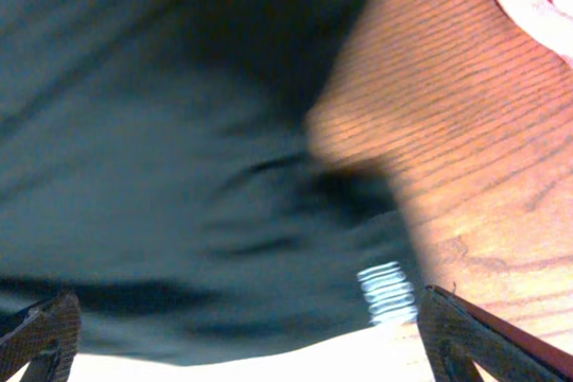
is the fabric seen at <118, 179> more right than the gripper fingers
no
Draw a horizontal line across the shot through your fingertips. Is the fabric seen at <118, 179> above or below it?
above
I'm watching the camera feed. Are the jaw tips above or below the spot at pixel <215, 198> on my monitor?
below
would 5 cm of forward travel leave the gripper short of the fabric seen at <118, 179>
yes
